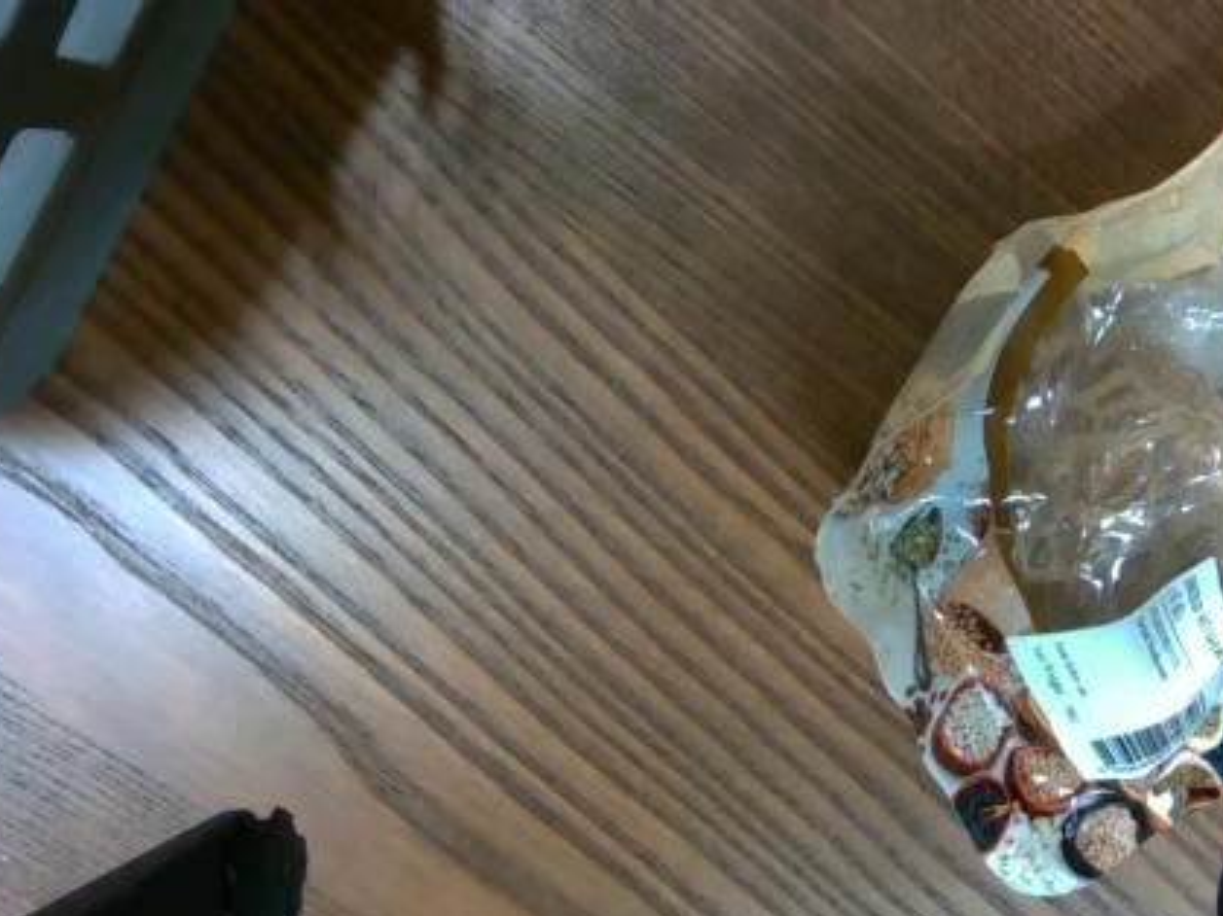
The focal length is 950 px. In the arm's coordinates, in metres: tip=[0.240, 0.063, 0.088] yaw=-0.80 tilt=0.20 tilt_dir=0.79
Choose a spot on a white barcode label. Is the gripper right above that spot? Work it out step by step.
White barcode label: pixel (1131, 675)
Where the gripper would land: (752, 561)
Gap right in the image ≈ 0.069 m
Gap up in the image ≈ -0.013 m
Image right, in the arm's axes = (cos(yaw), sin(yaw)) = (cos(-0.80), sin(-0.80)) = (0.697, -0.717)
Image up, in the arm's axes = (-sin(yaw), cos(yaw)) = (0.717, 0.697)
Move = gap right × image right + gap up × image up = 0.069 × (0.697, -0.717) + (-0.013) × (0.717, 0.697) = (0.039, -0.059) m
Target = tip + move = (0.240, 0.063) + (0.039, -0.059) = (0.279, 0.004) m
Distance to move = √(0.039² + (-0.059)²) = 0.071 m
Lined up (within 0.02 m)? 0.071 ≥ 0.02, so no
